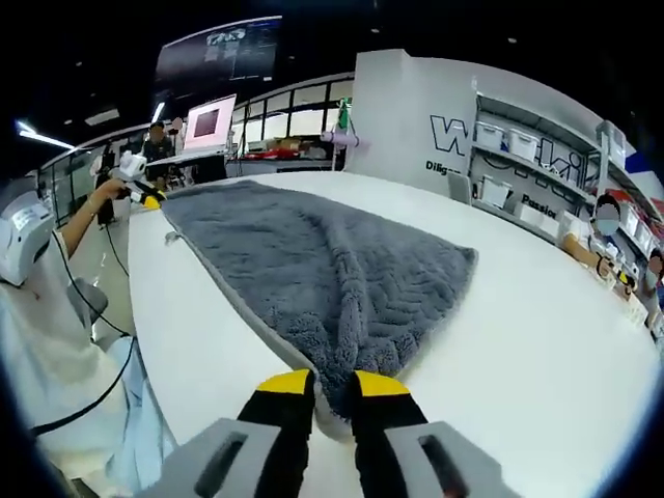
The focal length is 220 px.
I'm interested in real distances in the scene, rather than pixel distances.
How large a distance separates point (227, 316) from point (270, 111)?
228.07 inches

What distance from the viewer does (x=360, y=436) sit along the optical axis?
0.06 m

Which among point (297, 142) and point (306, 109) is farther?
point (306, 109)

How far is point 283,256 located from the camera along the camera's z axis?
24.1 cm

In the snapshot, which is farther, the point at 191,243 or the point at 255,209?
the point at 255,209

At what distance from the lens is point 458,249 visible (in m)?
0.30

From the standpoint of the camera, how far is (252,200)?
437mm

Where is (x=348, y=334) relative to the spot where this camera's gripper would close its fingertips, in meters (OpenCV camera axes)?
(-0.001, -0.012, 0.008)

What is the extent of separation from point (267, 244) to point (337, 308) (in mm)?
147

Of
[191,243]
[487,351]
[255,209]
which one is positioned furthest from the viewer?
[255,209]

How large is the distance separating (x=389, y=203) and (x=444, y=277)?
1.338 feet

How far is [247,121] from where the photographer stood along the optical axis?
15.837 feet

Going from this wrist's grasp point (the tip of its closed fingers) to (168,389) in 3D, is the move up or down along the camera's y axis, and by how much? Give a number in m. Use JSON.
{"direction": "down", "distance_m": 0.021}

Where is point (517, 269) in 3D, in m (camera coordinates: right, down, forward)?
(0.349, 0.004, 0.305)

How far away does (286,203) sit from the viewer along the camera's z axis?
0.42 m

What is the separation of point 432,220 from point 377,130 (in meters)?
2.61

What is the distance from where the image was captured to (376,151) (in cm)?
257.9

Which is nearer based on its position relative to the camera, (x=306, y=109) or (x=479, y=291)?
(x=479, y=291)

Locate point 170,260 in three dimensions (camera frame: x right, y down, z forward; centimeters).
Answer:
(-20.0, -0.7, 21.7)

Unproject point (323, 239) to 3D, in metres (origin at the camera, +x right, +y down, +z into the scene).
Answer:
(-0.013, -0.037, 0.290)

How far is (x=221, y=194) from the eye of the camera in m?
0.50

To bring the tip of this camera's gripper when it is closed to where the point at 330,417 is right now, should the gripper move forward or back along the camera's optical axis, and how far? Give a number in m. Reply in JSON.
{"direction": "back", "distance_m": 0.031}

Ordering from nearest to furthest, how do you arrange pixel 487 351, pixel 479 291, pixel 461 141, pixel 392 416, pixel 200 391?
pixel 392 416
pixel 200 391
pixel 487 351
pixel 479 291
pixel 461 141

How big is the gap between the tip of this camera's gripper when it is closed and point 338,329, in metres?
0.02

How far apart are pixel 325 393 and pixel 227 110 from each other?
3.139ft

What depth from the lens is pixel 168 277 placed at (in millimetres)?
189

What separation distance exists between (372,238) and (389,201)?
35.5 cm
